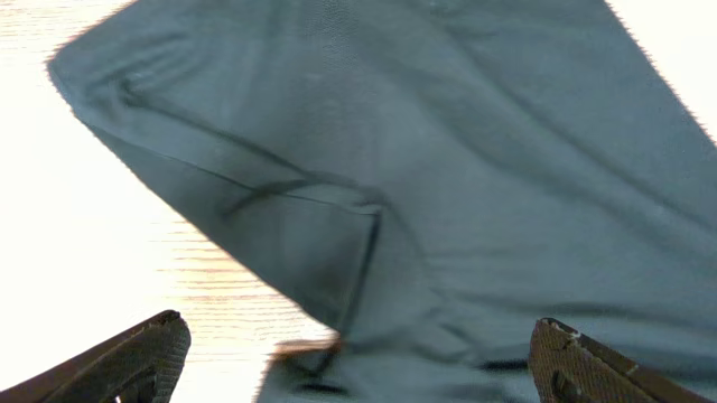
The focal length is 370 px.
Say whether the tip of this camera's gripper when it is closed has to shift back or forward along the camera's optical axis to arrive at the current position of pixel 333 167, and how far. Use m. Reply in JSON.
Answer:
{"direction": "forward", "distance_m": 0.166}

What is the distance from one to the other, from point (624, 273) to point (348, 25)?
271 millimetres

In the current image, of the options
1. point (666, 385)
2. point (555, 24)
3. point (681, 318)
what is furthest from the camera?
point (681, 318)

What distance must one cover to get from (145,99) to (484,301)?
0.941ft

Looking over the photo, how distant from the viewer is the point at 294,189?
0.861ft

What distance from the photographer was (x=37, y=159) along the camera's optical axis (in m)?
0.26

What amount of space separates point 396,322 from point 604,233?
0.549ft

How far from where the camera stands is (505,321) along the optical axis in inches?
10.73

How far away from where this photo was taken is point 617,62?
0.25 meters

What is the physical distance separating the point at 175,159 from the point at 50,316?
15.4 centimetres

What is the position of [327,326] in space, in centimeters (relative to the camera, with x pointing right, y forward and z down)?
(-2.4, 27.3, 9.3)

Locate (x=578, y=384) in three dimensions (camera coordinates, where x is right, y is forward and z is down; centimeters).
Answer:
(4.7, 7.7, 3.9)

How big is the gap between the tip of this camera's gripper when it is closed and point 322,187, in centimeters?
17.5

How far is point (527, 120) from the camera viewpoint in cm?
25.7

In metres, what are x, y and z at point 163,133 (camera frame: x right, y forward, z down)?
(-0.141, 0.258, -0.049)

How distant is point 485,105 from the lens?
0.841ft

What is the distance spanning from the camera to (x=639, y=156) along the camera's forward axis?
0.26 meters

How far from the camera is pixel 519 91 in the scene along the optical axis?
0.26 metres

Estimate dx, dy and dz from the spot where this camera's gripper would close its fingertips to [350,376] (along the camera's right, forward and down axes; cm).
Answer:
(-0.6, 18.2, 10.0)

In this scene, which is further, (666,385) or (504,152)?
(504,152)

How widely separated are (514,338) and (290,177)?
206 millimetres

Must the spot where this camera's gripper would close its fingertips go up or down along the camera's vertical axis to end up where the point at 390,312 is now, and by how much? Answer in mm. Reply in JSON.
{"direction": "down", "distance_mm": 49}

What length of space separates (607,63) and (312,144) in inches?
8.51

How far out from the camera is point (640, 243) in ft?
0.87

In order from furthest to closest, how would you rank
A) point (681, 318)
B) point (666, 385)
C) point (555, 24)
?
1. point (681, 318)
2. point (555, 24)
3. point (666, 385)
